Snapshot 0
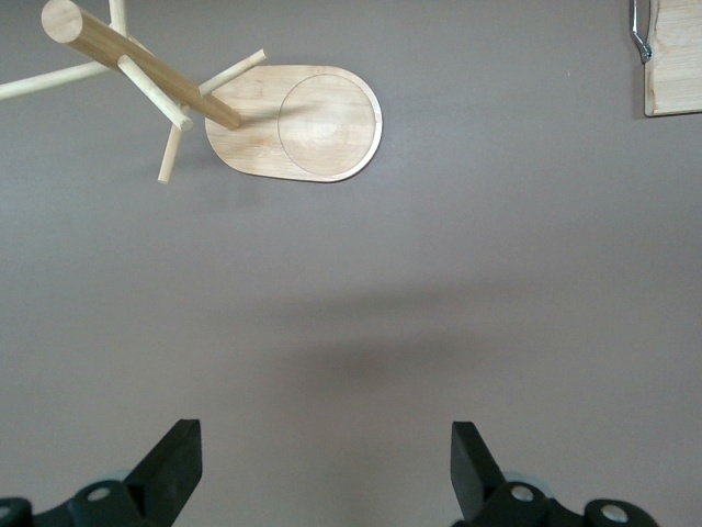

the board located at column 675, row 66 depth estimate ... 47.7 cm
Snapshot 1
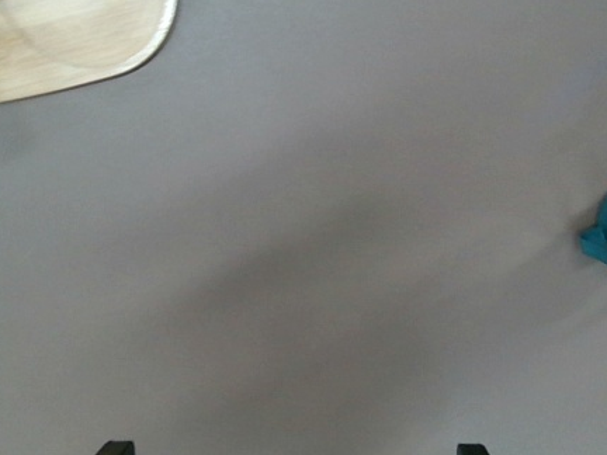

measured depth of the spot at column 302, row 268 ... 49.6 cm
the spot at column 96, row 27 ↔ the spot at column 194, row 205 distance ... 15.5 cm
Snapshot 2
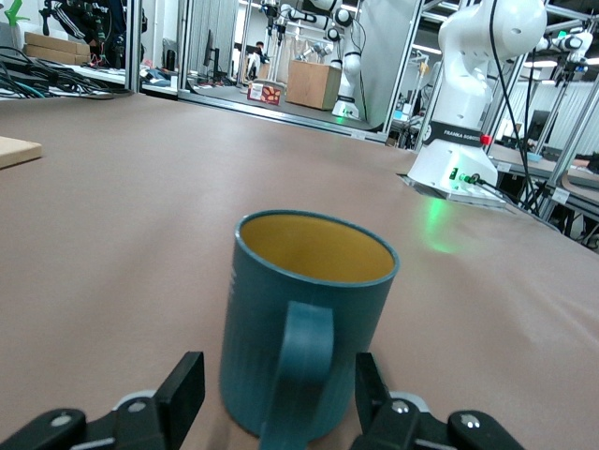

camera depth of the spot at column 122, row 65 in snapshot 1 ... 43.0 cm
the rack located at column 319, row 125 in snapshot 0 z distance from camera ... 51.8 cm
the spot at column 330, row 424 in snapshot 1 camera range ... 54.4 cm
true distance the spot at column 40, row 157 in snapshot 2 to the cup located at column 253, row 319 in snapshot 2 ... 50.8 cm
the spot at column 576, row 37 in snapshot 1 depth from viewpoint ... 46.1 cm
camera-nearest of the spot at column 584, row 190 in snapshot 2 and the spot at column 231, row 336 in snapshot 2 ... the spot at column 231, row 336 in snapshot 2
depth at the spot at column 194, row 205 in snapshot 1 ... 47.2 cm
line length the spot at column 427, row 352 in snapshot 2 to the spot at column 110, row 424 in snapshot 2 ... 22.2 cm
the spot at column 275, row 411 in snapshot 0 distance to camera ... 58.7 cm
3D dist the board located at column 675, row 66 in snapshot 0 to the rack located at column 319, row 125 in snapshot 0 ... 41.0 cm
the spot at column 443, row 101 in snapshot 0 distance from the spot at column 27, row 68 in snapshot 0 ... 52.6 cm
